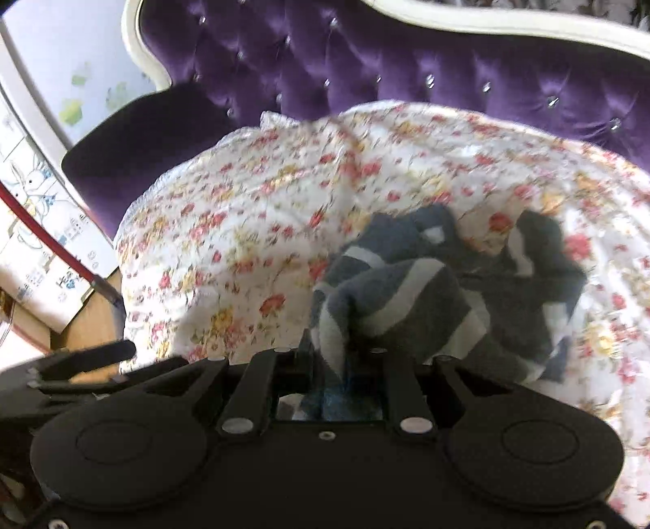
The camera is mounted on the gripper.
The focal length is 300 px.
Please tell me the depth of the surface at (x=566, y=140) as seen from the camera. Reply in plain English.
The range from the camera to the surface at (x=566, y=140) is 27.2 cm.
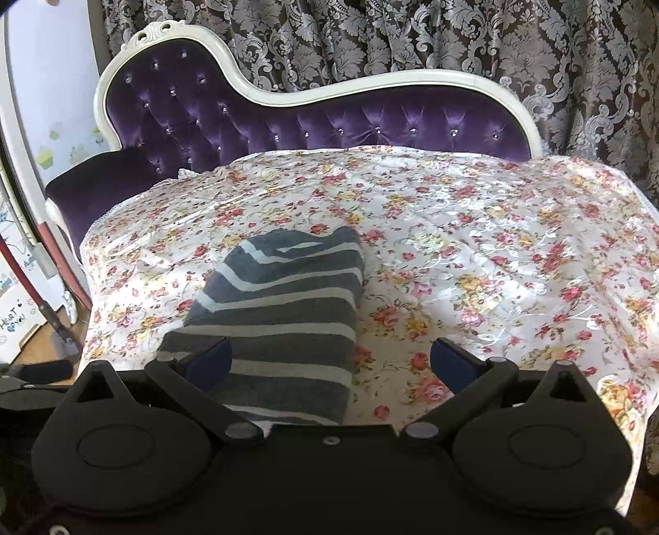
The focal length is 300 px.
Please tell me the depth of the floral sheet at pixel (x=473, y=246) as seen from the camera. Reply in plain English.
The range from the camera to the floral sheet at pixel (x=473, y=246) is 34.5 cm.
